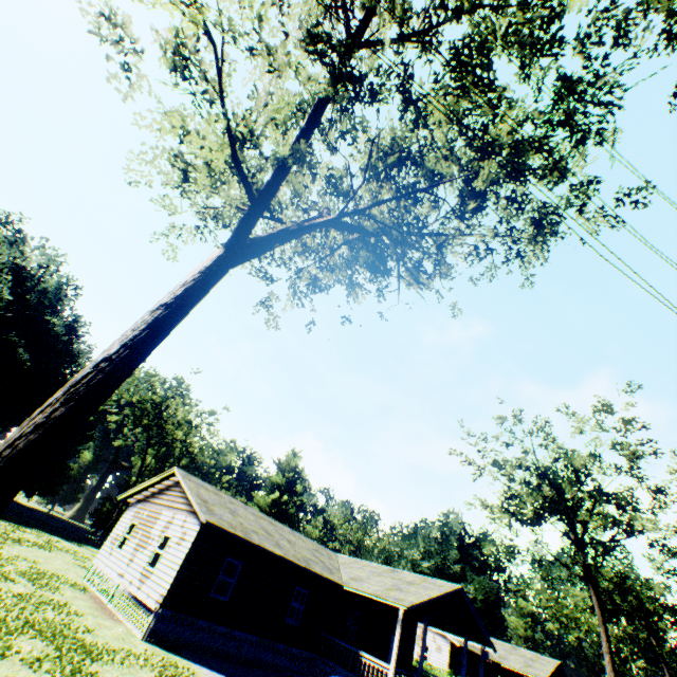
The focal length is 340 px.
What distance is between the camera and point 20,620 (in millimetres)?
10547

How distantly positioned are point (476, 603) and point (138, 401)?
64.1 m

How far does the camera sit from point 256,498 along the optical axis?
198 feet

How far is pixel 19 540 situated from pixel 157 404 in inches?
1013

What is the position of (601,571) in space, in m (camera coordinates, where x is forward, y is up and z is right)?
(30.19, -20.80, 23.44)

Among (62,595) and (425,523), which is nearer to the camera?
(62,595)

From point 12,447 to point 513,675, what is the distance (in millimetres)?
59979

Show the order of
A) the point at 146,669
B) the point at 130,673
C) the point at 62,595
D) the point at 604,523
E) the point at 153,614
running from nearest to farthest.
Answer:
the point at 130,673 < the point at 146,669 < the point at 153,614 < the point at 62,595 < the point at 604,523

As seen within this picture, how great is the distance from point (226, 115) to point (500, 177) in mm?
7671

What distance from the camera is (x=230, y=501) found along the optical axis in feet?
68.3

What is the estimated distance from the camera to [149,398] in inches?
1951

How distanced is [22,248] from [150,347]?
8372 centimetres

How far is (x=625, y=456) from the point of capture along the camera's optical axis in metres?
24.7

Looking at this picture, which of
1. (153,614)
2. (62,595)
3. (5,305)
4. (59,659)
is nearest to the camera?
(59,659)

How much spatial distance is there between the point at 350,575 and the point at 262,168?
23.5 metres

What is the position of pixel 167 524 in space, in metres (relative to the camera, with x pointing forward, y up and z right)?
(17.94, -9.84, -9.05)

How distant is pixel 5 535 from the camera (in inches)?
952

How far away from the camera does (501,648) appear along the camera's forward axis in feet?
133

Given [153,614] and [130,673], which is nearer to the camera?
[130,673]

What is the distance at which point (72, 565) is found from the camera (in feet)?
76.5

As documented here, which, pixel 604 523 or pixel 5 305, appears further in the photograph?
pixel 5 305

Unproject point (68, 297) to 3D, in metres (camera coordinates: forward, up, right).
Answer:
(75.12, 9.04, -59.98)

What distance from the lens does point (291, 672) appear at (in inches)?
696
